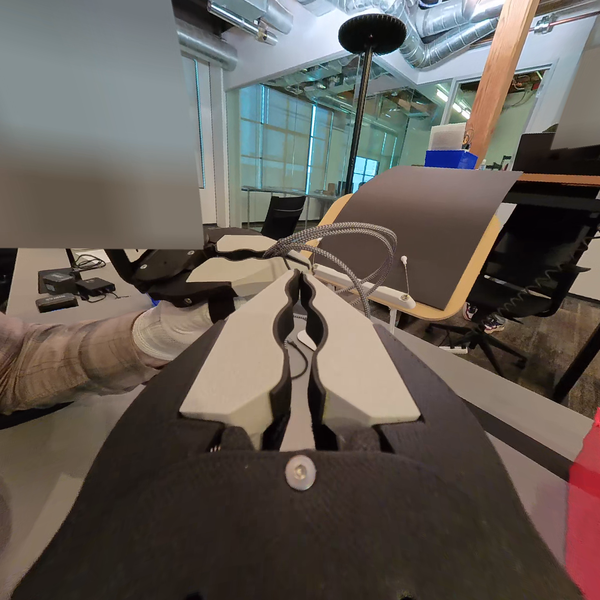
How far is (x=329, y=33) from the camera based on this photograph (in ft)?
9.389

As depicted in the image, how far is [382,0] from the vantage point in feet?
7.559

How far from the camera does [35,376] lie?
0.994 feet

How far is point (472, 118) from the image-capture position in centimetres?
212.1

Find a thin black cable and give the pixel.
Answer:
(307, 362)

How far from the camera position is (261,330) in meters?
0.091

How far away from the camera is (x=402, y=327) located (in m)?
2.181

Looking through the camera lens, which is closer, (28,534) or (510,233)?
(28,534)

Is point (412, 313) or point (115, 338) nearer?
point (115, 338)

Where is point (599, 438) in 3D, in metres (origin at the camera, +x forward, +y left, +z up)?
(0.288, -0.342, -0.158)

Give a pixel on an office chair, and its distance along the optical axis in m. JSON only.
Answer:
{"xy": [526, 276], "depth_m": 1.655}

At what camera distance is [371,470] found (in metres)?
0.050

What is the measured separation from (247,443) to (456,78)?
4.620 meters

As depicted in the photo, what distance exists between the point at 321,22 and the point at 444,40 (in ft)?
4.572

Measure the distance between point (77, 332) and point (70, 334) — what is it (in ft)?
0.038

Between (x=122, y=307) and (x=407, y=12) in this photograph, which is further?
(x=407, y=12)

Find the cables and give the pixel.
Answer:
[373,233]

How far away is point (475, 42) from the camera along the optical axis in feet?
9.534

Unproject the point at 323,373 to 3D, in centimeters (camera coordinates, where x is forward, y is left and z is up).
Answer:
(7.5, -0.7, -2.2)

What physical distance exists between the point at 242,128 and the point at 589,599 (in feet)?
20.244

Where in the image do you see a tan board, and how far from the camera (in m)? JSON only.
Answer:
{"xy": [422, 227], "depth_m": 0.483}
